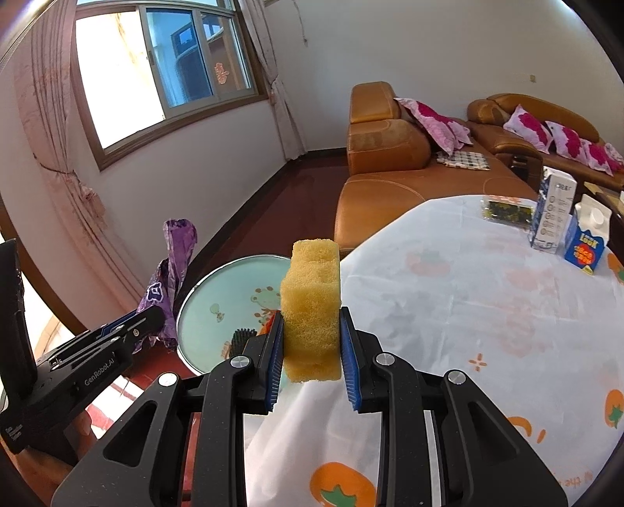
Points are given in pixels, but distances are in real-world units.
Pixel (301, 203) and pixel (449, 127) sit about 130 cm from each other.
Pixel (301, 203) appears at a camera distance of 196 cm.
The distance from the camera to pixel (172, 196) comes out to 118 cm.
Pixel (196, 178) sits 134 cm from the camera.
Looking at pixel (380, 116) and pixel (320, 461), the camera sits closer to pixel (320, 461).
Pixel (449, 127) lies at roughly 120 cm from the camera.
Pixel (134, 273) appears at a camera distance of 84 cm.
